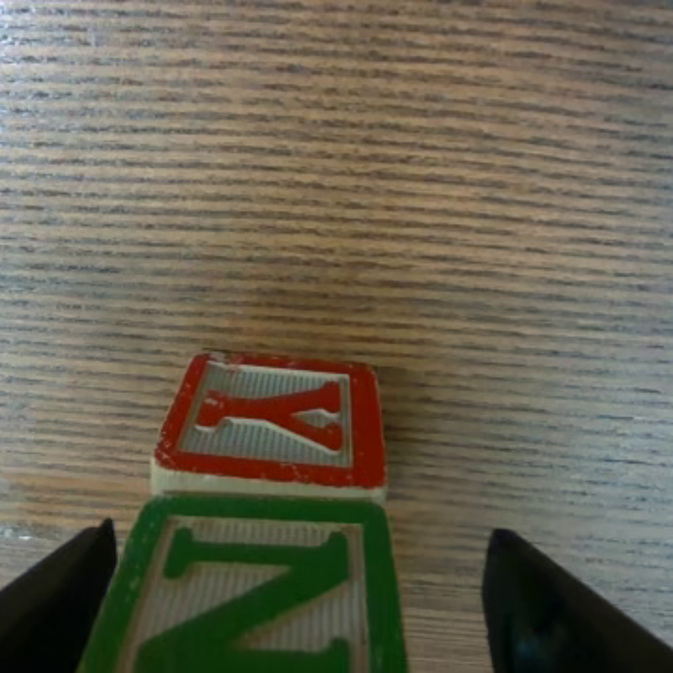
Fingertips to the cube at <253, 589>: how far? Round it.

roughly 0.03 metres

